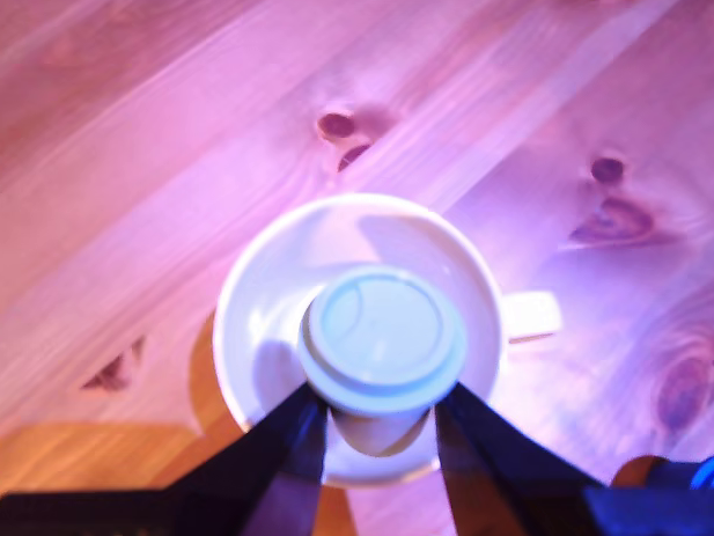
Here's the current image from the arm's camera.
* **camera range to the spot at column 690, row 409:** 22.6 cm
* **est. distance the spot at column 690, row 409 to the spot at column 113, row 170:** 27.0 cm
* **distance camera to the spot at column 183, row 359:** 21.6 cm
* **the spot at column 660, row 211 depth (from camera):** 24.7 cm
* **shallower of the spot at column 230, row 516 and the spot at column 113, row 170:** The spot at column 230, row 516
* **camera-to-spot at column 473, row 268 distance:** 15.2 cm
